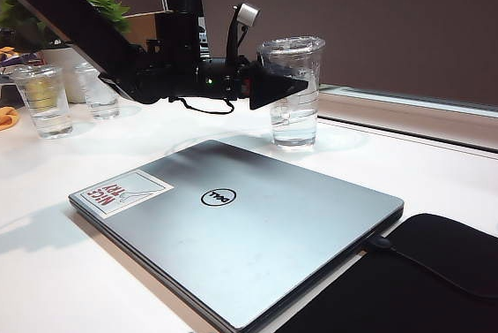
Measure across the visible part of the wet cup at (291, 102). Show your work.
Physical size ≈ 14.9 cm
Opposite edges: (291, 37), (291, 146)
Size in the image = 146 - 37 = 109 px
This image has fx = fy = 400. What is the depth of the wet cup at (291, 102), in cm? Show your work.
Distance from the camera = focal length * physical size / size in the image = 400 * 14.9 / 109 = 54.7 cm
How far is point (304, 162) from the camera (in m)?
0.558
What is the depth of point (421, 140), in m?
0.576
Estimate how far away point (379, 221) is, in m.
0.374
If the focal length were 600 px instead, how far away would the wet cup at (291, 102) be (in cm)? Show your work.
Distance from the camera = focal length * physical size / size in the image = 600 * 14.9 / 109 = 82.0 cm
